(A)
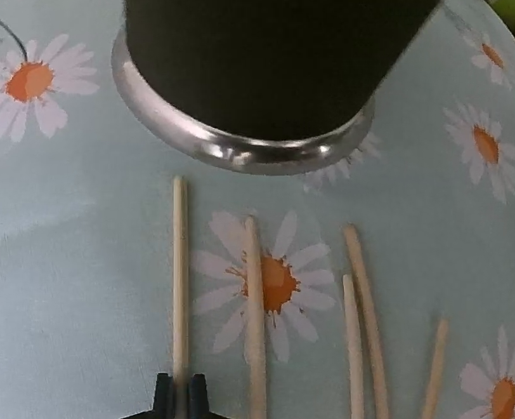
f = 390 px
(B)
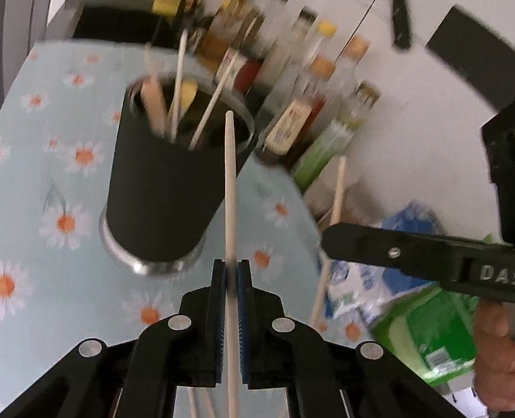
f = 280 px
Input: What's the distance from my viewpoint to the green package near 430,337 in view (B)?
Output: 28.8 centimetres
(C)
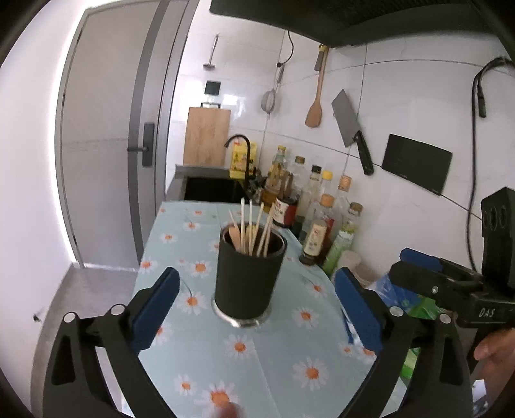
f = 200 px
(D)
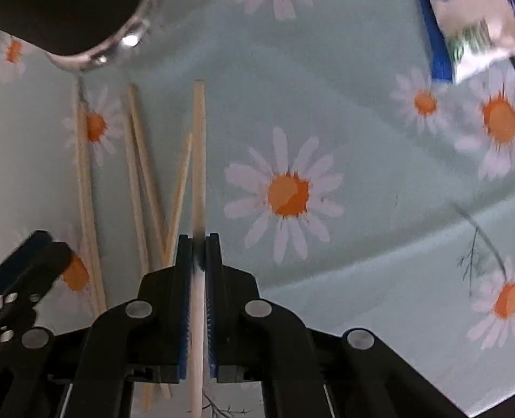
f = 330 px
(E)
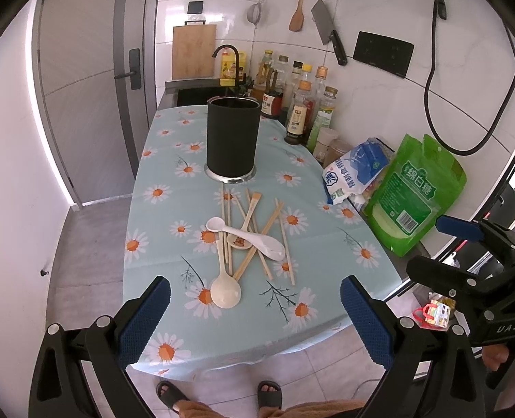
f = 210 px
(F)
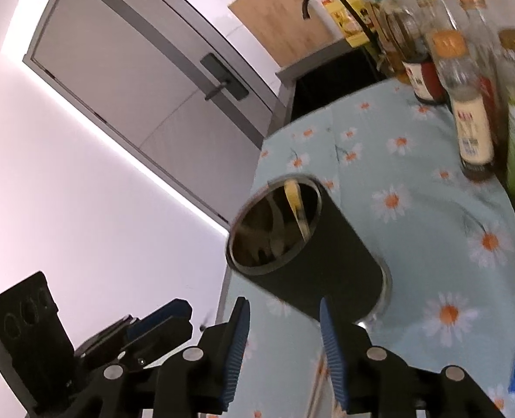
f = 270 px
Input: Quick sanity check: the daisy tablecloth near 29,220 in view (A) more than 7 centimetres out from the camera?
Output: yes
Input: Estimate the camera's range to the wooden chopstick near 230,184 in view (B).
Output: 13.4 centimetres
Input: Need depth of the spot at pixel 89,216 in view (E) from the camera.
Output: 137.1 centimetres
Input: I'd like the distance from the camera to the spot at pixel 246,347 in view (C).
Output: 28.4 centimetres
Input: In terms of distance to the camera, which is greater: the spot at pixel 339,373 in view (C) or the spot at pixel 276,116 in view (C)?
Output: the spot at pixel 276,116 in view (C)
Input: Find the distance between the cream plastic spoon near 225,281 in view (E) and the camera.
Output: 27.7 centimetres
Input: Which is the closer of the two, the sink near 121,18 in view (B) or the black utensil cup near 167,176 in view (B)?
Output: the black utensil cup
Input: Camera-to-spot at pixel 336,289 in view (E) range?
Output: 29.7 centimetres
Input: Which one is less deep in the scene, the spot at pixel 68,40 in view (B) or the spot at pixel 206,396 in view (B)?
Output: the spot at pixel 206,396 in view (B)
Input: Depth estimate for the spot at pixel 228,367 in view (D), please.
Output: 7.1 centimetres
